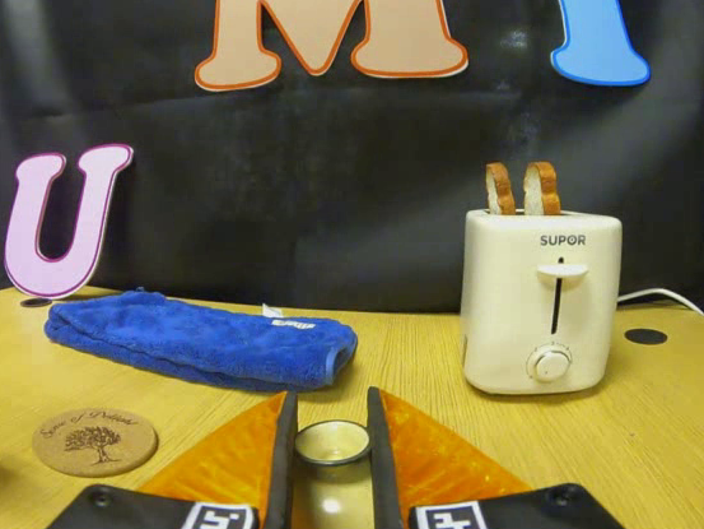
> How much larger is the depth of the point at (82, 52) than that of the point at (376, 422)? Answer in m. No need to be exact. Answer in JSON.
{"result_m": 0.41}
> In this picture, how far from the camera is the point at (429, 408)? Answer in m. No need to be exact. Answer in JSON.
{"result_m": 0.33}
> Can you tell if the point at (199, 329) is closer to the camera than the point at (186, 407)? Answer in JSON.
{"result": false}
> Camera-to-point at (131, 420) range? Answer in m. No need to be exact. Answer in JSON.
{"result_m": 0.27}
